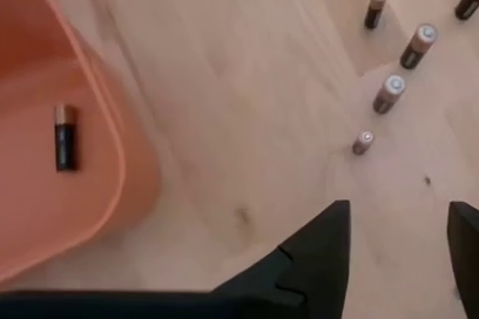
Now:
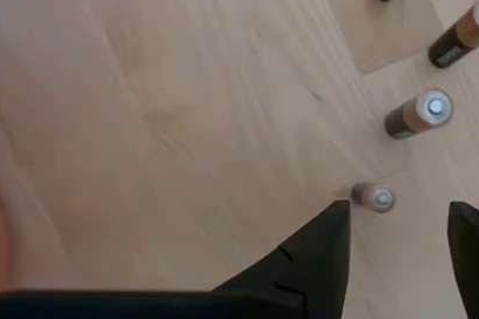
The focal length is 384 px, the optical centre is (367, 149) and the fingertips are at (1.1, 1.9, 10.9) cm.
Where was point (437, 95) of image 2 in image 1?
[396, 77]
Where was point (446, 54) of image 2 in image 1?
[408, 59]
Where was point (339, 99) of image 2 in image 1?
[343, 89]
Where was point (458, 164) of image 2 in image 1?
[421, 130]
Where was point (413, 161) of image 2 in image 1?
[391, 130]
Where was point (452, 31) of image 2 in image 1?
[410, 44]
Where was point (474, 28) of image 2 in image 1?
[419, 41]
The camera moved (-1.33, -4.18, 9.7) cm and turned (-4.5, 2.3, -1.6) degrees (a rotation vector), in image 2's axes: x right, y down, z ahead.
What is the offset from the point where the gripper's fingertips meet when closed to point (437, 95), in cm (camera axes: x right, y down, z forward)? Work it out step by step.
Same point in image 1: (396, 77)
Lens distortion: small
Corrected for the turn = (396, 77) rotated by (4.5, -2.3, 1.6) degrees = (383, 46)
Shift in x = 383 − 437 = -54 px
Pixels from centre = 383 − 367 = 16 px
Depth = (focal length × move right − pixels from centre × move ahead) ÷ shift = (384 × (-1.33) − 16 × 9.7) ÷ (-54) = (-510.72 − 155.2) ÷ (-54) = -665.92 ÷ (-54) = 12.3 cm
Right of the camera = (x − centre x) × depth ÷ focal length = (437 − 367) × 12.3 ÷ 384 = 2.2 cm
Down from the camera = (y − centre y) × depth ÷ focal length = (95 − 149) × 12.3 ÷ 384 = -1.7 cm
From the fingertips = (right, down, depth) − fingertips = (2.2, -1.7, 12.3) − (1.1, 1.9, 10.9) = (1.1, -3.6, 1.4) cm
Between the fingers? no
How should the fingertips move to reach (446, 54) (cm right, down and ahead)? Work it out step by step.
Same point in image 1: (408, 59)
Lens distortion: small
Corrected for the turn = (408, 59) rotated by (4.5, -2.3, 1.6) degrees = (396, 28)
Shift in x = 396 − 446 = -50 px
Pixels from centre = 396 − 367 = 29 px
Depth = (focal length × move right − pixels from centre × move ahead) ÷ shift = (384 × (-1.33) − 29 × 9.7) ÷ (-50) = (-510.72 − 281.3) ÷ (-50) = -792.02 ÷ (-50) = 15.8 cm
Right of the camera = (x − centre x) × depth ÷ focal length = (446 − 367) × 15.8 ÷ 384 = 3.3 cm
Down from the camera = (y − centre y) × depth ÷ focal length = (54 − 149) × 15.8 ÷ 384 = -3.9 cm
From the fingertips = (right, down, depth) − fingertips = (3.3, -3.9, 15.8) − (1.1, 1.9, 10.9) = (2.2, -5.8, 4.9) cm
Between the fingers? no
